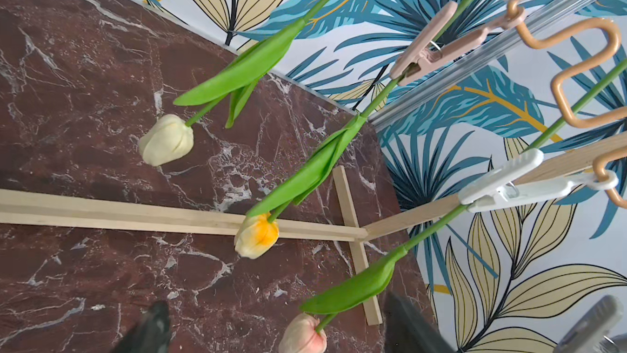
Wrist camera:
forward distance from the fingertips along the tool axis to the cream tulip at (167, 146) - 16.2 cm
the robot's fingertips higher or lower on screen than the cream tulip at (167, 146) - lower
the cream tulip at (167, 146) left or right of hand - left
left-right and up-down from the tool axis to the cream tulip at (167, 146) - left by 9.2 cm / down by 3.7 cm
